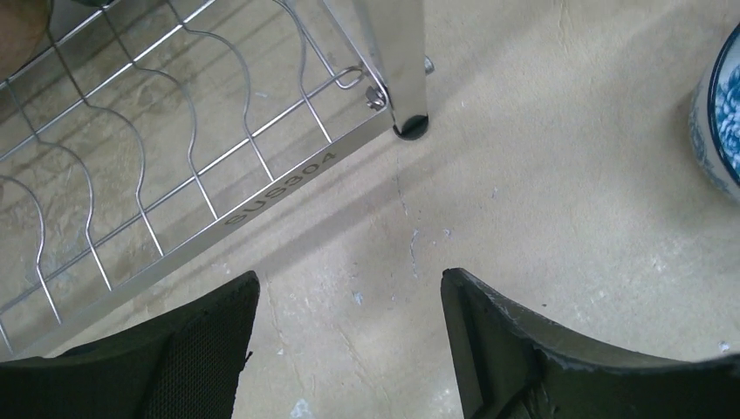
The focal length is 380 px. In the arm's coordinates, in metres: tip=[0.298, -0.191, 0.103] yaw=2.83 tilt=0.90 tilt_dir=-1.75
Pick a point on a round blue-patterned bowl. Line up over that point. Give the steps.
Round blue-patterned bowl: at (716, 111)
Going straight down, the gripper lands at: (386, 261)
Error right in the image ~ 0.154 m
Error up in the image ~ 0.072 m
Image right, in the arm's axes = (cos(yaw), sin(yaw)) = (cos(2.83), sin(2.83)) = (-0.952, 0.307)
Image up, in the arm's axes = (-sin(yaw), cos(yaw)) = (-0.307, -0.952)
Move = error right * image right + error up * image up = 0.154 * (-0.952, 0.307) + 0.072 * (-0.307, -0.952) = (-0.169, -0.021) m
Goal = tip + move = (0.298, -0.191) + (-0.169, -0.021) = (0.129, -0.212) m
Distance to move = sqrt((-0.169)**2 + (-0.021)**2) = 0.170 m
Lined up to begin with (within 0.02 m)? 0.170 >= 0.02, so no
